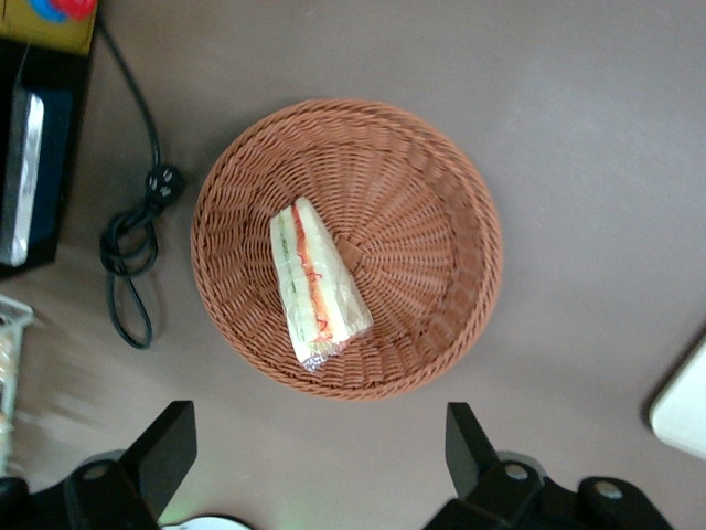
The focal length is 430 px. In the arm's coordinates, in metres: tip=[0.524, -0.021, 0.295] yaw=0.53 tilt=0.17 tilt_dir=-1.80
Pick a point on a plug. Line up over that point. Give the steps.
Plug: at (164, 184)
Where the gripper would land: (375, 244)
Offset right in the image ≈ -0.210 m
Offset up in the image ≈ 0.059 m
Image right, in the arm's axes = (cos(yaw), sin(yaw)) = (cos(0.53), sin(0.53)) = (0.863, 0.506)
Image up, in the arm's axes = (-sin(yaw), cos(yaw)) = (-0.506, 0.863)
Move = offset right · image right + offset up · image up = -0.210 · (0.863, 0.506) + 0.059 · (-0.506, 0.863) = (-0.211, -0.055) m
Goal = tip + move = (0.524, -0.021) + (-0.211, -0.055) = (0.313, -0.076) m
Distance to move = √((-0.211)² + (-0.055)²) = 0.218 m
Lined up already (within 0.02 m)? 0.218 ≥ 0.02, so no
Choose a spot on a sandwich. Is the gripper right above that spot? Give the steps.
Sandwich: at (316, 284)
Where the gripper would land: (375, 244)
Offset right in the image ≈ -0.045 m
Offset up in the image ≈ -0.018 m
Image right, in the arm's axes = (cos(yaw), sin(yaw)) = (cos(0.53), sin(0.53)) = (0.863, 0.506)
Image up, in the arm's axes = (-sin(yaw), cos(yaw)) = (-0.506, 0.863)
Move = offset right · image right + offset up · image up = -0.045 · (0.863, 0.506) + (-0.018) · (-0.506, 0.863) = (-0.030, -0.038) m
Goal = tip + move = (0.524, -0.021) + (-0.030, -0.038) = (0.494, -0.059) m
Distance to move = √((-0.030)² + (-0.038)²) = 0.048 m
Lined up (within 0.02 m)? 0.048 ≥ 0.02, so no
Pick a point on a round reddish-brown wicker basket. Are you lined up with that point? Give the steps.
Round reddish-brown wicker basket: at (436, 198)
Where the gripper would land: (375, 244)
Offset right in the image ≈ 0.058 m
Offset up in the image ≈ 0.045 m
Image right, in the arm's axes = (cos(yaw), sin(yaw)) = (cos(0.53), sin(0.53)) = (0.863, 0.506)
Image up, in the arm's axes = (-sin(yaw), cos(yaw)) = (-0.506, 0.863)
Move = offset right · image right + offset up · image up = 0.058 · (0.863, 0.506) + 0.045 · (-0.506, 0.863) = (0.027, 0.068) m
Goal = tip + move = (0.524, -0.021) + (0.027, 0.068) = (0.551, 0.047) m
Distance to move = √(0.027² + 0.068²) = 0.073 m
Lined up (within 0.02 m)? 0.073 ≥ 0.02, so no
